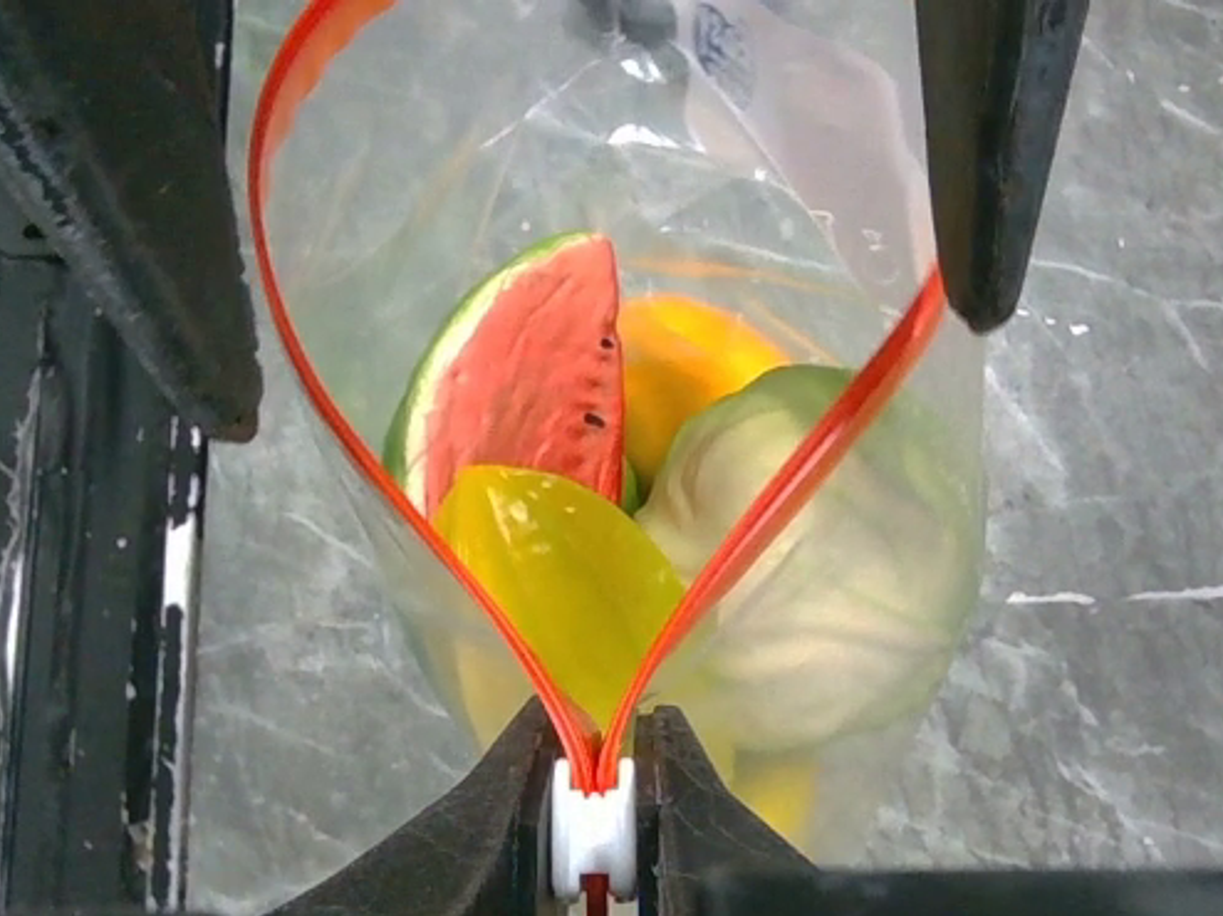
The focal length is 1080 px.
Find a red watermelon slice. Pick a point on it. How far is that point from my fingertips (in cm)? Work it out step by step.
Where the fingertips would meet: pixel (609, 724), depth ≈ 14.9 cm
Red watermelon slice: pixel (518, 377), depth ≈ 24.1 cm
Ahead = object depth − fingertip depth = 24.1 − 14.9 = 9.2 cm
Right of the fingertips ≈ -2.4 cm
Down from the fingertips ≈ -6.6 cm
Total distance = √(ahead² + right² + down²) = √(9.2² + (-2.4)² + (-6.6)²) = 11.6 cm
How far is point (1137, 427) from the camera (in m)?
0.389
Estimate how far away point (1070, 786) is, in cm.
36.6
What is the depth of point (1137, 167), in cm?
40.7
